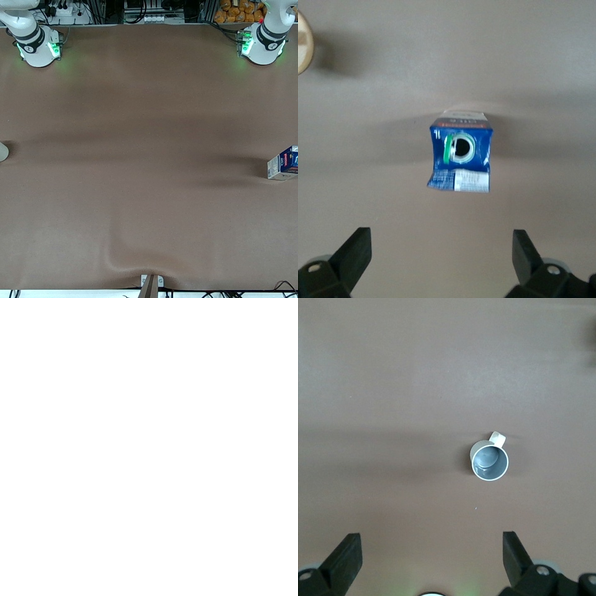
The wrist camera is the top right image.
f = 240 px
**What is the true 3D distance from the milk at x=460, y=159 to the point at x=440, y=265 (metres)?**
Roughly 0.374 metres.

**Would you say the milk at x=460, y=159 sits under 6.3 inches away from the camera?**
No.

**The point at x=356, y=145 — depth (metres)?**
Roughly 0.484 metres.

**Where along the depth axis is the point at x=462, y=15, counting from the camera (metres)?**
Roughly 0.408 metres.

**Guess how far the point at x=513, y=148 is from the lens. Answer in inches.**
Roughly 18.1 inches.

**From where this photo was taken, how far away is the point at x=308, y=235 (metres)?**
Roughly 0.548 metres.

